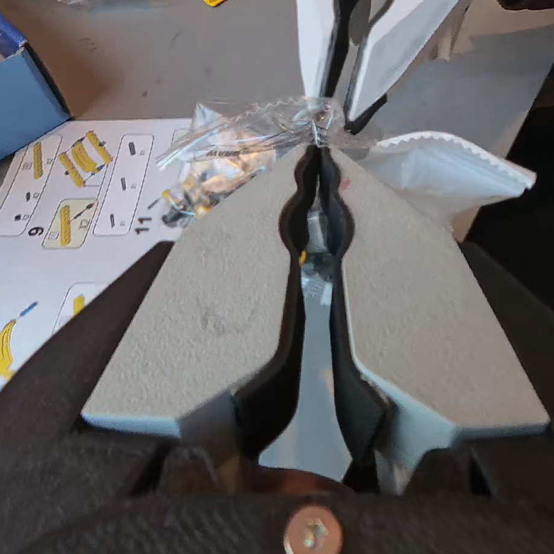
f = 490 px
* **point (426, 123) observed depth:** 27.3 centimeters.
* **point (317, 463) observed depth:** 20.9 centimeters.
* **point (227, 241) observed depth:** 9.7 centimeters.
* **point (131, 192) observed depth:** 26.8 centimeters.
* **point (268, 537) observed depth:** 5.5 centimeters.
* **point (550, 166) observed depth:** 35.1 centimeters.
